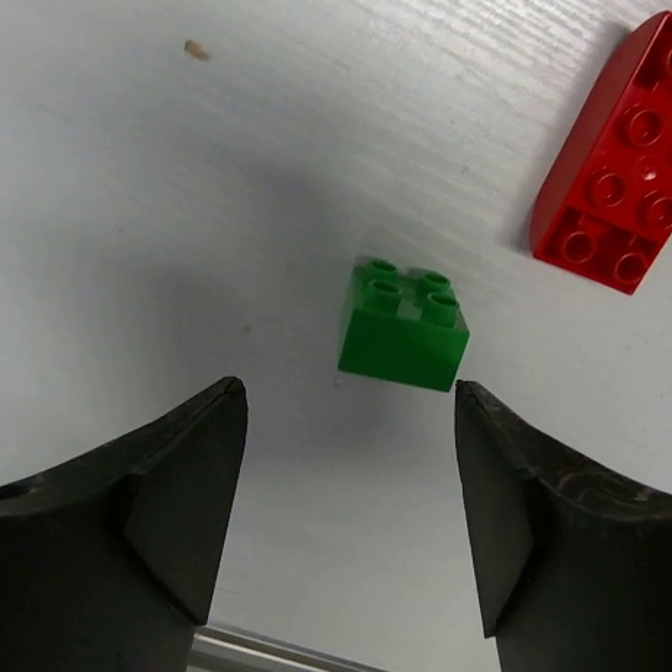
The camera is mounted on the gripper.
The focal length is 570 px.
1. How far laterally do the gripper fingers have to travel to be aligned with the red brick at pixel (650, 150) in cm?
right by 7.5
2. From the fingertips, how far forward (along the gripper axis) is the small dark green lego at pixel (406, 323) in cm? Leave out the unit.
1.2
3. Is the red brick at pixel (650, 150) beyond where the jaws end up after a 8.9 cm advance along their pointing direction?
No
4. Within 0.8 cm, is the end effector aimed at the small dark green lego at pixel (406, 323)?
No
